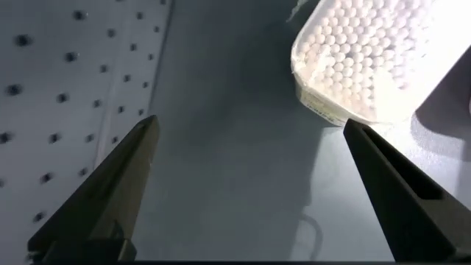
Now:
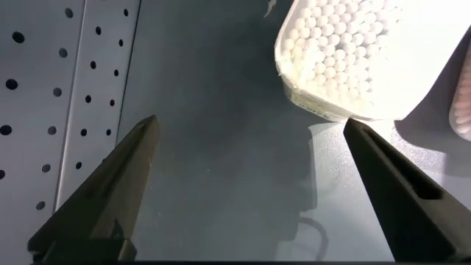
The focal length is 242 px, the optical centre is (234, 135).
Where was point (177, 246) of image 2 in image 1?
[198, 224]
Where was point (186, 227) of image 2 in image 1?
[208, 205]
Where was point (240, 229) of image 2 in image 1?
[260, 208]
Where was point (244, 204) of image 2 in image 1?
[265, 184]
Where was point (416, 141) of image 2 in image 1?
[435, 128]
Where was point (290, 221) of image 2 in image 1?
[309, 202]
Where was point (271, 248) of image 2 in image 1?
[290, 227]
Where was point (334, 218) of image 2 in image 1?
[353, 199]
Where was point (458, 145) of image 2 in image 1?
out of view
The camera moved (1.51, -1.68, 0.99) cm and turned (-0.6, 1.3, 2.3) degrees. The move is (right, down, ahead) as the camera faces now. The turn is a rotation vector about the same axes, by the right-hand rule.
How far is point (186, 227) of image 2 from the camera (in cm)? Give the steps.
In image 1: (208, 205)
Lens distortion: small
With the camera's turn undone = (208, 205) rotated by (0.6, -1.3, -2.3) degrees = (205, 204)
Parallax in y = 204 - 227 = -23 px
Pixels from centre = 204 - 135 = 69 px
Depth = (focal length * move down - pixels from centre * move ahead) / parallax = (242 * (-1.68) - 69 * 0.99) / (-23) = (-406.56 - 68.31) / (-23) = -474.87 / (-23) = 20.6 cm
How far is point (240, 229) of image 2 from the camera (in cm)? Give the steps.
In image 1: (260, 208)
Lens distortion: small
With the camera's turn undone = (260, 208) rotated by (0.6, -1.3, -2.3) degrees = (257, 204)
Parallax in y = 204 - 229 = -25 px
Pixels from centre = 204 - 135 = 69 px
Depth = (focal length * move down - pixels from centre * move ahead) / parallax = (242 * (-1.68) - 69 * 0.99) / (-25) = (-406.56 - 68.31) / (-25) = -474.87 / (-25) = 19.0 cm
